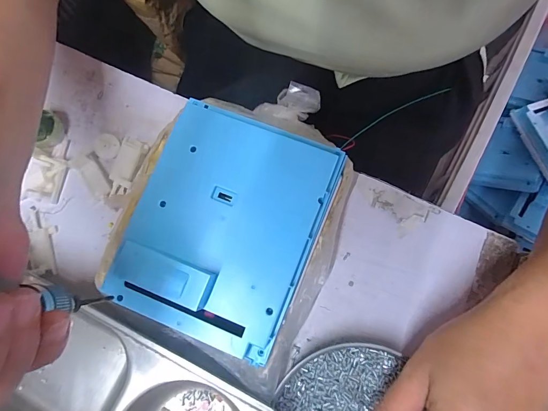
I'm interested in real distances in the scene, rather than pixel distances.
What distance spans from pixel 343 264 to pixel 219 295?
11.3 cm

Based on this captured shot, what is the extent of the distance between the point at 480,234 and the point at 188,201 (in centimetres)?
24.1

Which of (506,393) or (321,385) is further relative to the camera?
(321,385)

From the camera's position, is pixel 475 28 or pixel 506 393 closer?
pixel 506 393

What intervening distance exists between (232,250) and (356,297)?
0.383 feet

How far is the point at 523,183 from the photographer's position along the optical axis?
0.603 m

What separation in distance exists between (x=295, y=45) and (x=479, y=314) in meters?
0.226

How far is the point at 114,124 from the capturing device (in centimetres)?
32.2

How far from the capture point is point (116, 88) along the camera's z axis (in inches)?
13.03

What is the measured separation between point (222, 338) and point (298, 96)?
0.191 meters

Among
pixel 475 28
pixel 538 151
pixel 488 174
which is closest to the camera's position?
pixel 475 28

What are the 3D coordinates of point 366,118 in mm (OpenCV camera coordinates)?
(114, -107, 420)

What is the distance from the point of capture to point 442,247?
0.286 metres

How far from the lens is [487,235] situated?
0.288m

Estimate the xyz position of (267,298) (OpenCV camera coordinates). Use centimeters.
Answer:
(-0.4, 6.1, 22.4)

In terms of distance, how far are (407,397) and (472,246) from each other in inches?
5.65

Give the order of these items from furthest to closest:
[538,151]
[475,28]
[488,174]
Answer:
[488,174]
[538,151]
[475,28]

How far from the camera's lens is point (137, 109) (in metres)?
0.325

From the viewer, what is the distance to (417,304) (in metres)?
0.278

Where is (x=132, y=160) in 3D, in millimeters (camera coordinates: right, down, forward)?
(-125, -40, 302)

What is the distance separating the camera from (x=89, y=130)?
0.323 m

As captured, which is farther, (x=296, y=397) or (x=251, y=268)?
(x=296, y=397)

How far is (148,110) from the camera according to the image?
0.325 meters
